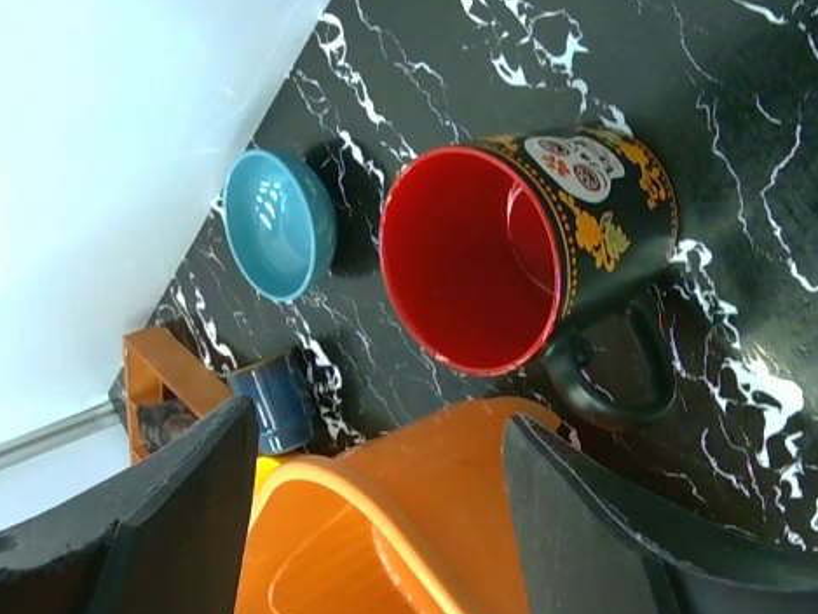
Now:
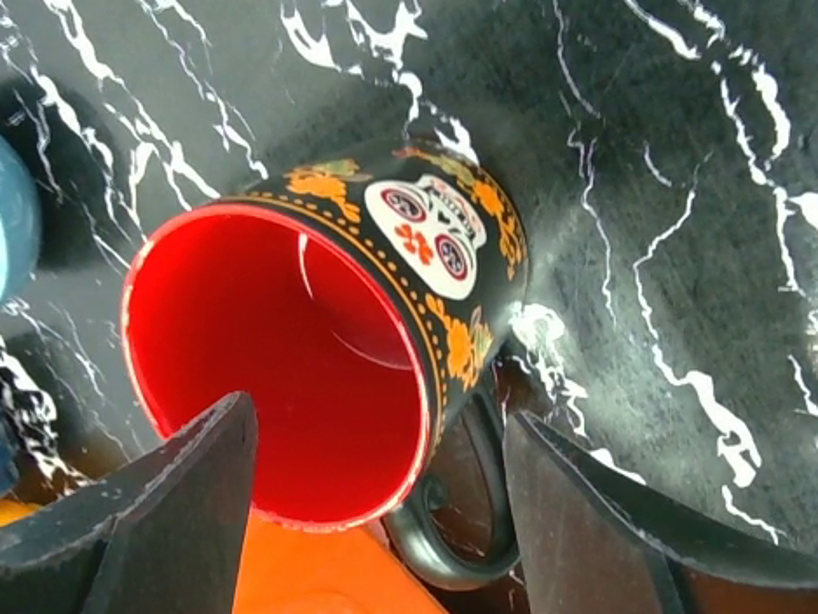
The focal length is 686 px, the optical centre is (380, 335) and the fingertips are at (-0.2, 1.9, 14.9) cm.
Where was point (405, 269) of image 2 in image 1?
[544, 175]
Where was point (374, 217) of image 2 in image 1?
[527, 150]
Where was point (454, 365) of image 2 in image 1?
[582, 240]
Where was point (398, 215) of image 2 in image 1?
[547, 151]
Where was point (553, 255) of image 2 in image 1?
[696, 197]
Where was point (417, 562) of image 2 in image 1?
[578, 406]
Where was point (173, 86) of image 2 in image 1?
[423, 120]
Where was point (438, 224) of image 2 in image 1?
[579, 158]
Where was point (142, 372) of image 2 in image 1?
[392, 283]
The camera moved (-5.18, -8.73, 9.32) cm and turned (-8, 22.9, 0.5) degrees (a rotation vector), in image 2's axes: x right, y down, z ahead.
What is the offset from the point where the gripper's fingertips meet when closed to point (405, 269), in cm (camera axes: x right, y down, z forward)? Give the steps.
Same point in image 1: (544, 175)
Lens distortion: small
Corrected for the turn = (544, 175) rotated by (8, -22.9, -0.5) degrees = (264, 72)
Shift in y = 72 - 269 = -197 px
Pixels from centre = 72 - 335 = -263 px
Depth = (focal length * move down - pixels from centre * move ahead) / shift = (686 * (-8.73) - (-263) * 9.32) / (-197) = (-5988.78 - (-2451.16)) / (-197) = -3537.62 / (-197) = 18.0 cm
Right of the camera = (x - centre x) * depth / focal length = (405 - 380) * 18.0 / 686 = 0.7 cm
Down from the camera = (y - centre y) * depth / focal length = (269 - 335) * 18.0 / 686 = -1.7 cm
Offset = (right, down, depth) - fingertips = (0.7, -1.7, 18.0) - (-0.2, 1.9, 14.9) = (0.9, -3.6, 3.1) cm
Between the fingers? no
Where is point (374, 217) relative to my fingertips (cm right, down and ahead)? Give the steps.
Same point in image 1: (527, 150)
Lens distortion: small
Corrected for the turn = (527, 150) rotated by (8, -22.9, -0.5) degrees = (247, 42)
Shift in y = 42 - 217 = -175 px
Pixels from centre = 42 - 335 = -293 px
Depth = (focal length * move down - pixels from centre * move ahead) / shift = (686 * (-8.73) - (-293) * 9.32) / (-175) = (-5988.78 - (-2730.76)) / (-175) = -3258.02 / (-175) = 18.6 cm
Right of the camera = (x - centre x) * depth / focal length = (374 - 380) * 18.6 / 686 = -0.2 cm
Down from the camera = (y - centre y) * depth / focal length = (217 - 335) * 18.6 / 686 = -3.2 cm
Offset = (right, down, depth) - fingertips = (-0.2, -3.2, 18.6) - (-0.2, 1.9, 14.9) = (0.0, -5.1, 3.7) cm
Between the fingers? no
